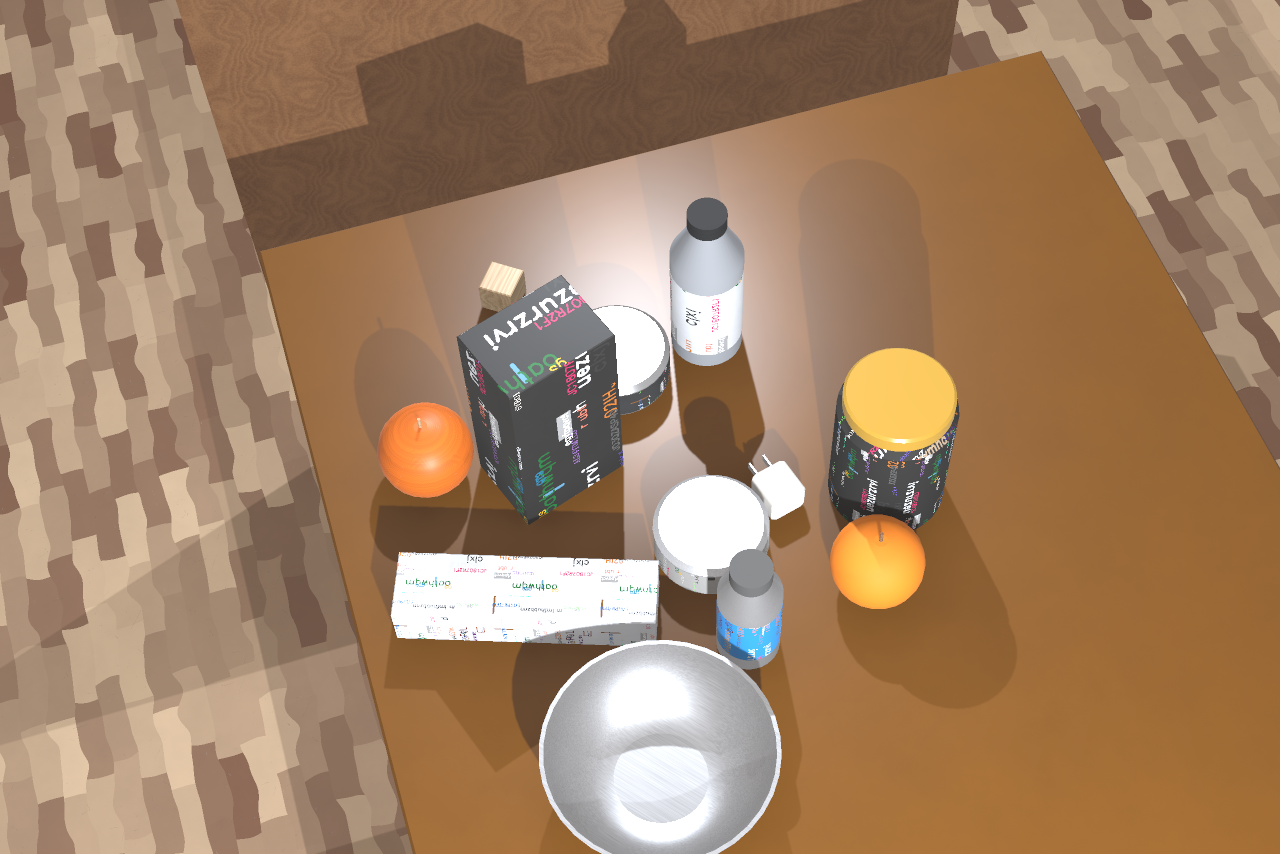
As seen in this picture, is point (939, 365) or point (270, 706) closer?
point (939, 365)

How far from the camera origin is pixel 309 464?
7.300 feet

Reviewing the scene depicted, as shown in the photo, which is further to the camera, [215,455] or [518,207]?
[215,455]

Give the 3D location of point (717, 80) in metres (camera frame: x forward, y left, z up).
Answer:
(1.863, -0.075, 0.334)

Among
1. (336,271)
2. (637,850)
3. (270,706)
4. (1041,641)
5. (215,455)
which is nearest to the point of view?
(637,850)

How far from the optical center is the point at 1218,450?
1461 millimetres

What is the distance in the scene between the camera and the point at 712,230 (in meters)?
1.390

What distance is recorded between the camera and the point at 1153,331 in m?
1.520

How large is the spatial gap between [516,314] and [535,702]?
27.5cm

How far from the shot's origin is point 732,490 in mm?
1413

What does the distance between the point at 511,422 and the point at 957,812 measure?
0.404 meters

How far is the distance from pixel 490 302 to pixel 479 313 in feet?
0.049

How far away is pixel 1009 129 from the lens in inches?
64.34

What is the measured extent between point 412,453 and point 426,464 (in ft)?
0.042

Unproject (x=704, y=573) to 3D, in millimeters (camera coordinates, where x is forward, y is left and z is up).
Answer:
(1380, -46, -105)

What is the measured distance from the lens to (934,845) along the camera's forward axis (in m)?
1.302

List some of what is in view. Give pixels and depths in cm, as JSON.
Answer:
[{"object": "bowl", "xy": [660, 751], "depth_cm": 133.9}, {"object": "box", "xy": [544, 398], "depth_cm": 132.3}]

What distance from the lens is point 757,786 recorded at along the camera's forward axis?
129.9 cm
